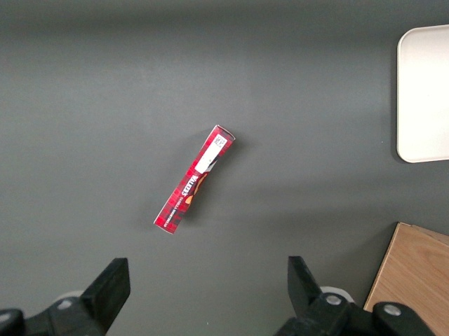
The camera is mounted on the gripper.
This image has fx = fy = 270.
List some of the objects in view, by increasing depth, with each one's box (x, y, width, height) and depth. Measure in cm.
- red plaid box: [154, 125, 81, 109]; 47.7 cm
- white plastic tray: [397, 24, 52, 138]; 53.7 cm

